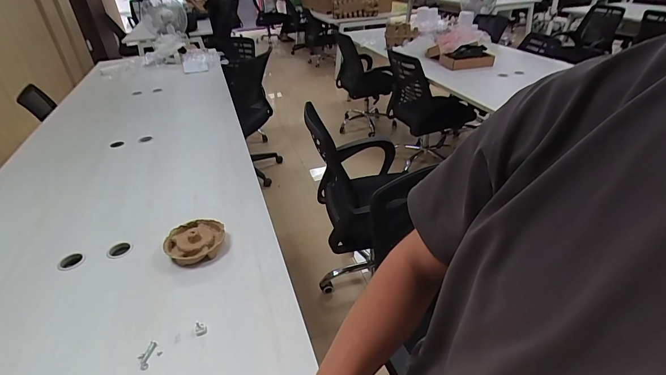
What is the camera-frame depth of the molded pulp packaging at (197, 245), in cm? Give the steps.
Opposite edges: (163, 250), (225, 231)
Physical size parallel to the image plane: about 18.5 cm
Apparent size = sqrt((225 - 163)^2 + (250 - 231)^2) = 65 px
Focal length: about 350 px
Depth = focal length * physical size / apparent size = 350 * 18.5 / 65 = 99.6 cm
